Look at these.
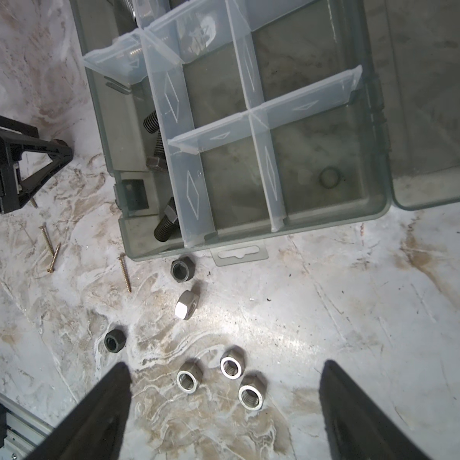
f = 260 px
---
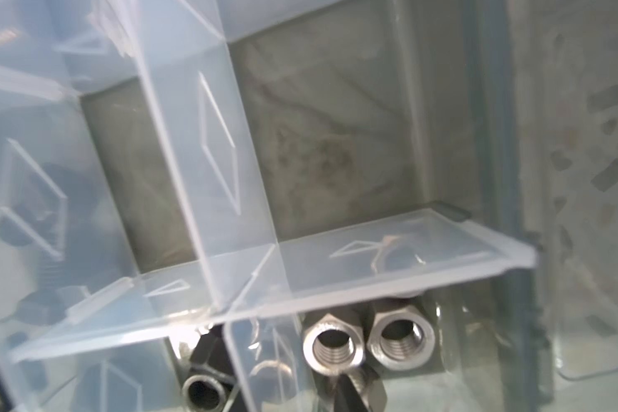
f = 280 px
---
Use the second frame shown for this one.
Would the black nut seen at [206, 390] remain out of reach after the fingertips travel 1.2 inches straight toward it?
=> Yes
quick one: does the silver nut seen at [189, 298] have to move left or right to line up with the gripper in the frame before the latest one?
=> Right
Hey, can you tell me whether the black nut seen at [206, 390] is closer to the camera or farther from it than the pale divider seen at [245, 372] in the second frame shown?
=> Farther
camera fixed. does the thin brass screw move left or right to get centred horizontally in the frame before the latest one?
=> Right
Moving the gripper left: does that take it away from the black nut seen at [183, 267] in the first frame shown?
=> No
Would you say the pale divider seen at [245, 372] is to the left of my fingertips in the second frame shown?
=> Yes
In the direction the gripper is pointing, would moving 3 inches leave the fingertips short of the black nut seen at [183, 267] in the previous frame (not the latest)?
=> Yes
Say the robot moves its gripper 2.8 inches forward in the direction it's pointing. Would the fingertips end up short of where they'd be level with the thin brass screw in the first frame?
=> Yes
